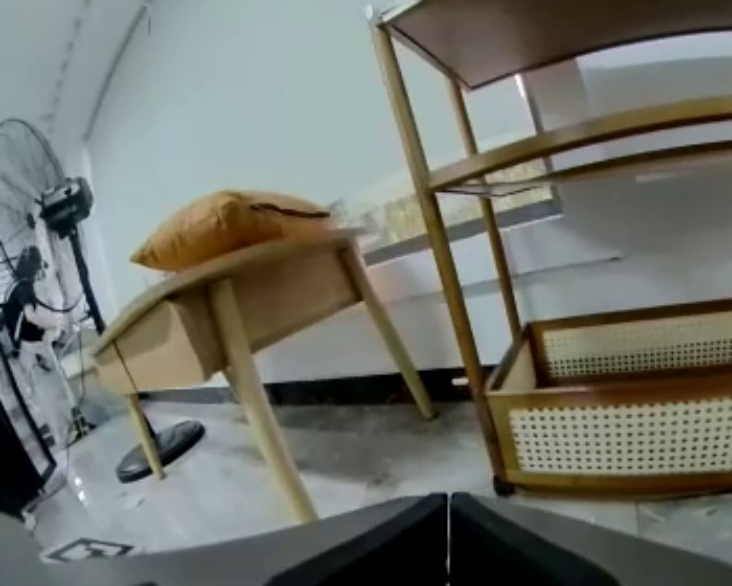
Seen from the camera, point (615, 271) lies at a depth of forty-five centimetres.
The camera depth at point (645, 258) is forty-two centimetres.
Out of point (392, 350) and point (473, 147), closest to the camera is point (473, 147).
